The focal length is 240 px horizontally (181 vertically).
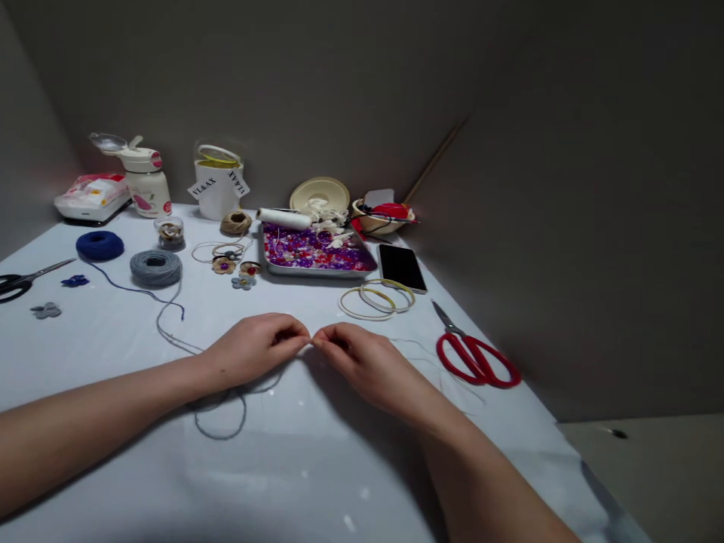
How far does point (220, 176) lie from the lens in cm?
41.8

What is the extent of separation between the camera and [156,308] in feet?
0.853

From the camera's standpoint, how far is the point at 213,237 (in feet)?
1.418

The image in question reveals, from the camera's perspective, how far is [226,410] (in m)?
0.216

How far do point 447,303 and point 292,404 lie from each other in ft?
1.152

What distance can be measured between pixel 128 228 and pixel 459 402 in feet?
2.164

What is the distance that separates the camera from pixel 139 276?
0.842 ft

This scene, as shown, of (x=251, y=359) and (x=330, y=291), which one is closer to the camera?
(x=251, y=359)

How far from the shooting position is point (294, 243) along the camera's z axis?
48.8 centimetres

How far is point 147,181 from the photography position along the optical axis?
355 millimetres

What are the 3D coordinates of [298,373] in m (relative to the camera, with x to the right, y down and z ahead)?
(-0.070, 0.161, 0.286)

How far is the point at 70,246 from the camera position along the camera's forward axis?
26.6 cm

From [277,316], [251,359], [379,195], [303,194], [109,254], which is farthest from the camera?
[379,195]

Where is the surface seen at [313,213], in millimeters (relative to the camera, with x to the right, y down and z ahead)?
(-97, -171, 540)

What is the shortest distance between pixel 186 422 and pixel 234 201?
1.730 feet

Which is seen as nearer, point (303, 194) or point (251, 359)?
point (251, 359)

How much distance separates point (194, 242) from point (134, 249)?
116 millimetres

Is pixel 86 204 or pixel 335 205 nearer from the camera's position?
pixel 86 204

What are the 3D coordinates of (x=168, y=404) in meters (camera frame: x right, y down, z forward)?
(-0.151, 0.152, 0.159)

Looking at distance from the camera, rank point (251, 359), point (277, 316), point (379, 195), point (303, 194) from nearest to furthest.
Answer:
point (251, 359) < point (277, 316) < point (303, 194) < point (379, 195)

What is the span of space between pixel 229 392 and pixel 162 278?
0.220 m

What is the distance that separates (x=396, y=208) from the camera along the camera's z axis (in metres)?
0.607

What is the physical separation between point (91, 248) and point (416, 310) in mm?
562
